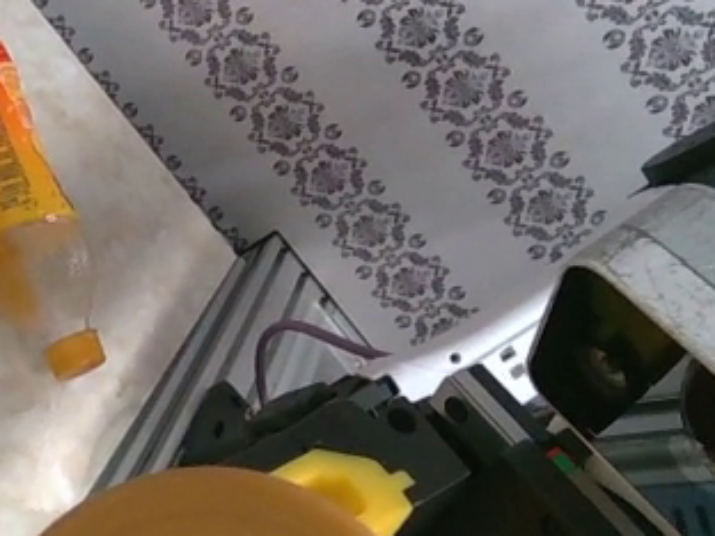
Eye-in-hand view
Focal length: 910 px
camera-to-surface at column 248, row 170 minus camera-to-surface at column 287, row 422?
about 60.1cm
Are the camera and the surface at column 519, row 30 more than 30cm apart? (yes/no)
yes
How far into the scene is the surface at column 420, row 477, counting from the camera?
about 18.2cm
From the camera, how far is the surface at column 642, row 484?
about 17.5cm
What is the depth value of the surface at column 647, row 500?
about 17.5cm
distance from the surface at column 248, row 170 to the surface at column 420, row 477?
about 62.3cm
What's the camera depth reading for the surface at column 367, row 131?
about 75.1cm
